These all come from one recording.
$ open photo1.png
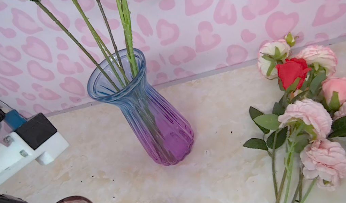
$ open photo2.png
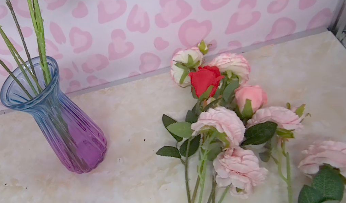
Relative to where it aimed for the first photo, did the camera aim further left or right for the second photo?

right

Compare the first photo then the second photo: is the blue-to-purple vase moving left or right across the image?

left

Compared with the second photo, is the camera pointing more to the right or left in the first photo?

left

